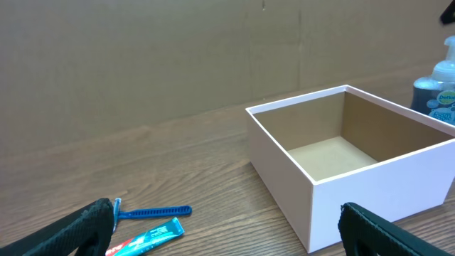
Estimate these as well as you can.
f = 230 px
**Question:** The box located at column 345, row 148: how far in front of the fingers, along the direction the hand points (centimetres)?
**Answer:** 27.9 centimeters

**Question:** Need to align with the toothpaste: what's my horizontal and vertical correction (centimetres)?
**Answer:** Left: 7.6 centimeters and down: 17.1 centimeters

**Question:** Which direction and how far sideways to align the fingertips with the box (centimetres)?
**Answer:** Right: 20.5 centimeters

**Question:** Distance the end effector must still advance to come level with the bottle (centimetres)?
**Answer:** 27.9 centimeters

**Question:** Does aligning the hand with the bottle involve moving right? (Y/N)
**Answer:** Y

**Question:** Along the direction of approach, how far does the toothpaste lie ahead of the tips (centimetres)?
**Answer:** 13.2 centimeters

